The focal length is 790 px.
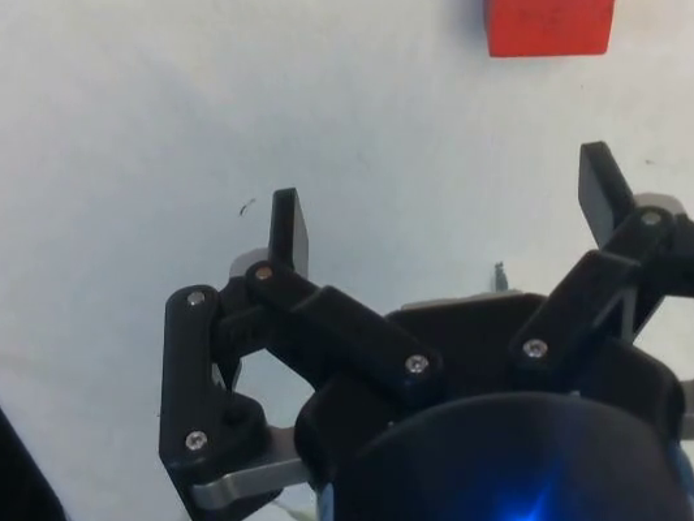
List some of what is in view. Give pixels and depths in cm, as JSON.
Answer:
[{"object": "cube", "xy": [551, 12], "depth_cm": 33.3}]

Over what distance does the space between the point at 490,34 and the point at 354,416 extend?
0.814 ft

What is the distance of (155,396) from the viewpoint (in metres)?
0.586

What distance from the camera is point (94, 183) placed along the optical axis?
46.8 cm

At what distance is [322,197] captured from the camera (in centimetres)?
46.0

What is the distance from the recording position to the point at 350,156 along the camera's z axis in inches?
17.38

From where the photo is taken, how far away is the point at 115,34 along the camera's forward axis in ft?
1.343

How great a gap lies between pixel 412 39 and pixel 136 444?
0.395 meters

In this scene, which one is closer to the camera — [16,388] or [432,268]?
[432,268]

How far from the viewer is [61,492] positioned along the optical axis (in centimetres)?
67.4

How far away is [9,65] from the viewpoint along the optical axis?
0.425 m

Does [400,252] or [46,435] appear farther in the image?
[46,435]

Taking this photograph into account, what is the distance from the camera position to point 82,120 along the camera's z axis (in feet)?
1.450

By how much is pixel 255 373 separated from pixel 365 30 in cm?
26.3

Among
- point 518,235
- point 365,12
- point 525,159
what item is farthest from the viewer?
point 518,235

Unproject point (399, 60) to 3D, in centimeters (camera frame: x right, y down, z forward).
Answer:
(2.6, -10.0, 40.4)

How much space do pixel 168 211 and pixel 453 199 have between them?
16.9cm

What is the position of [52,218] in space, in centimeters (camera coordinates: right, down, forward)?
(-17.9, -2.6, 48.7)
